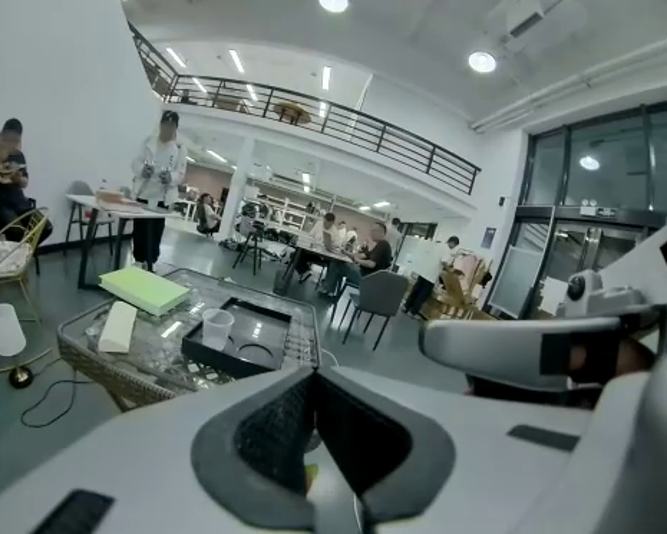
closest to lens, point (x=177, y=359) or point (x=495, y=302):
Point (x=177, y=359)
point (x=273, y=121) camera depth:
3.82 m
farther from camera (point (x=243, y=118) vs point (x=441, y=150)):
Point (x=441, y=150)
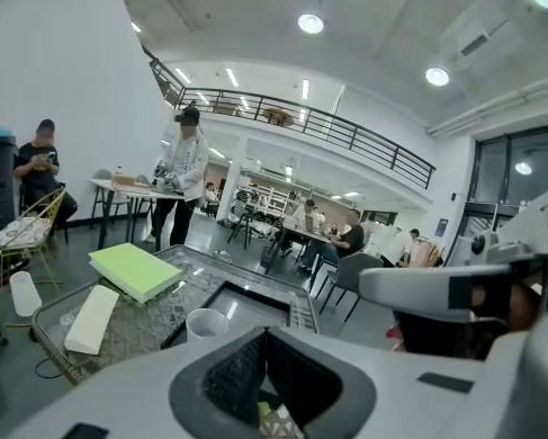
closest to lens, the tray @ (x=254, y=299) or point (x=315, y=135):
The tray @ (x=254, y=299)
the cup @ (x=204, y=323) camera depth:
0.24 m
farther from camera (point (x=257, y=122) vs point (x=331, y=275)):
Point (x=257, y=122)
